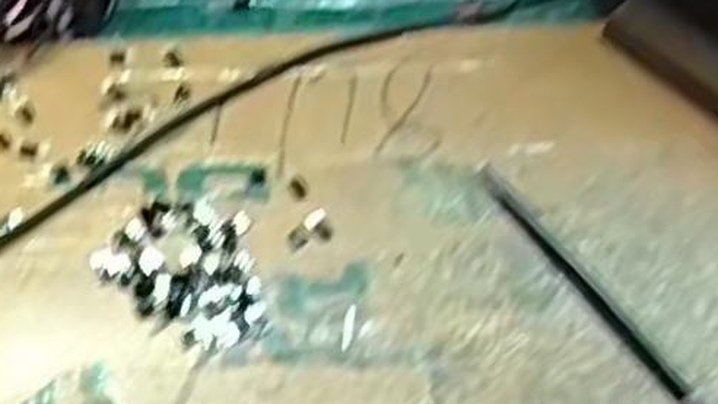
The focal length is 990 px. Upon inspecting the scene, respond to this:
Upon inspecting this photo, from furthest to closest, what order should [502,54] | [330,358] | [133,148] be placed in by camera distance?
[502,54]
[133,148]
[330,358]

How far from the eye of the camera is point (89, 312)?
1.195ft

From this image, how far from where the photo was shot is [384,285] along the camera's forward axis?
390 millimetres

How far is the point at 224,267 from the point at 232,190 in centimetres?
3.7

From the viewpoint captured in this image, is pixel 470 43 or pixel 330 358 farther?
pixel 470 43

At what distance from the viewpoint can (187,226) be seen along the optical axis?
1.278ft

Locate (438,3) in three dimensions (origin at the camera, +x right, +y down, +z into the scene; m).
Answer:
(0.034, -0.090, 0.478)

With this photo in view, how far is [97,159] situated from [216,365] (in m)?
0.104

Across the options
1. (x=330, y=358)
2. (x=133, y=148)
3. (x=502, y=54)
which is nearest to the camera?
(x=330, y=358)

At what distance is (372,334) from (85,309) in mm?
110

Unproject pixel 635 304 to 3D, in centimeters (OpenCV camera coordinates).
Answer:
(10.3, 4.0, 40.0)

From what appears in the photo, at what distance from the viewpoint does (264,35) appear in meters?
0.452

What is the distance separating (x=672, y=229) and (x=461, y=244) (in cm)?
8.6

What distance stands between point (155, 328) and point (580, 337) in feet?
0.527

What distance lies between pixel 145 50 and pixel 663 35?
0.222 m

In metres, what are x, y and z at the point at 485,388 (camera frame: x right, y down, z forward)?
(0.045, 0.069, 0.373)

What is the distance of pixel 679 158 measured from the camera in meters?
0.444

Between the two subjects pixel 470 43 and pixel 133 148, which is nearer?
pixel 133 148

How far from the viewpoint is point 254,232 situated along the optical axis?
1.287 ft

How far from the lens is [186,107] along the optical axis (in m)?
0.424

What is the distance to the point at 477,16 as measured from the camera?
46.9 cm

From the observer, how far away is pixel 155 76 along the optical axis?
42.7 centimetres
